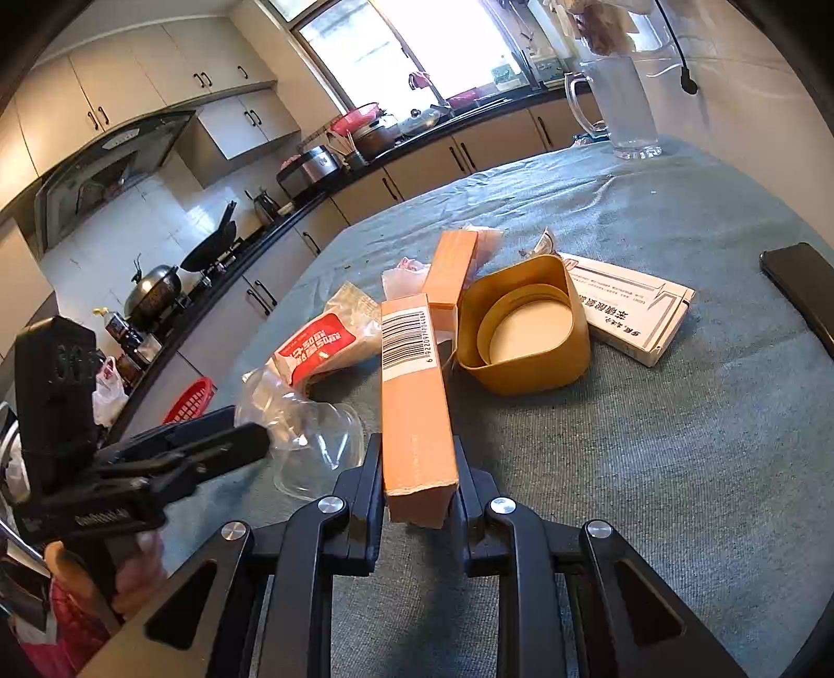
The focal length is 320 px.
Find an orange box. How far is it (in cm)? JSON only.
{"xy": [418, 448], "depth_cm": 9.6}
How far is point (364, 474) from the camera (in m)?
0.091
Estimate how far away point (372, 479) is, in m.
0.088
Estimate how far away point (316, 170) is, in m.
1.417
